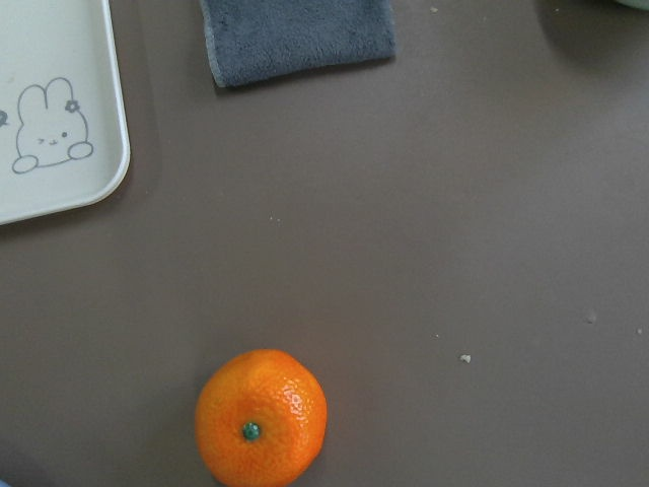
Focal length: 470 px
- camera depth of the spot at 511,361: 0.278m.
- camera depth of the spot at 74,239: 0.316m.
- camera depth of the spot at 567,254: 0.283m.
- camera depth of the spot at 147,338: 0.302m.
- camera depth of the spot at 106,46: 0.328m.
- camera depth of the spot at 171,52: 0.326m.
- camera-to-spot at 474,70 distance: 0.303m.
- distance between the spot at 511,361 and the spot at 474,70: 0.184m.
